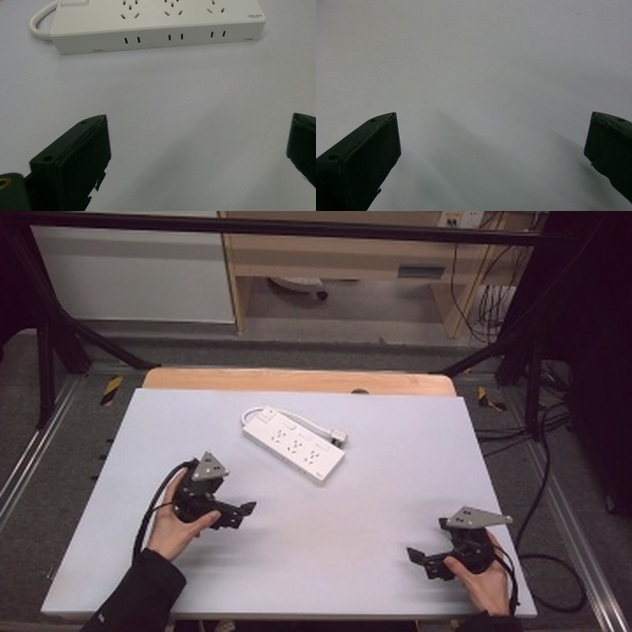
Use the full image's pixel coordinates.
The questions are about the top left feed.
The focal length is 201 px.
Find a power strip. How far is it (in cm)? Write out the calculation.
Pixel: (157, 23)
Edge pixels: (29, 27), (263, 27)
Apparent size = 263 − 29 = 234 px
True size ≈ 24.7 cm
Depth = focal length × true size ÷ apparent size = 201 × 24.7 ÷ 234 = 21.2 cm
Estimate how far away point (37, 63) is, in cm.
20.3
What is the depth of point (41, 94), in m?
0.185
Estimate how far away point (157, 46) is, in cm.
21.2
